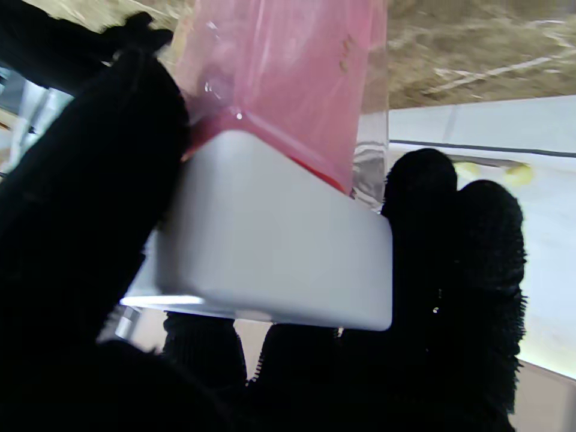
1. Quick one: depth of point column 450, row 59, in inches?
about 17.3 in
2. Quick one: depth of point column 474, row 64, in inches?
about 17.3 in
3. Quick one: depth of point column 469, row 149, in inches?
about 23.8 in
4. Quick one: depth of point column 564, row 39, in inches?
about 14.4 in
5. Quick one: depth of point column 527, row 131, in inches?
about 22.2 in
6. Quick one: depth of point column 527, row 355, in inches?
about 17.4 in
